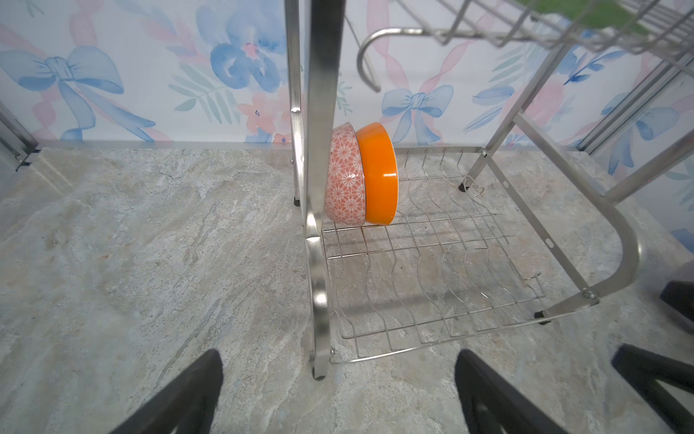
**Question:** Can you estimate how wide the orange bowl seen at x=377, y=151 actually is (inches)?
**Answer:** 1.3 inches

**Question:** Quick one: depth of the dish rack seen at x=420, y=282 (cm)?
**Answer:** 34.2 centimeters

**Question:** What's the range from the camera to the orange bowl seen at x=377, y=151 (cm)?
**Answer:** 25.5 centimeters

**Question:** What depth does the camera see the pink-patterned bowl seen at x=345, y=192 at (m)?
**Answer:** 0.254 meters

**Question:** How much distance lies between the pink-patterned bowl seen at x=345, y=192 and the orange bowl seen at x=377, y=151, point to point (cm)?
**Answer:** 5.2 centimeters

